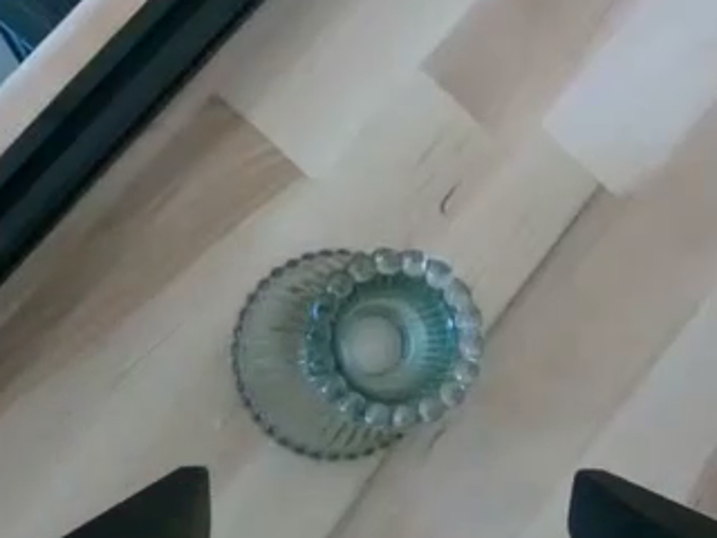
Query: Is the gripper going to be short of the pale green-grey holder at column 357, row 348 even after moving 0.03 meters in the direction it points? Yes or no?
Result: Yes
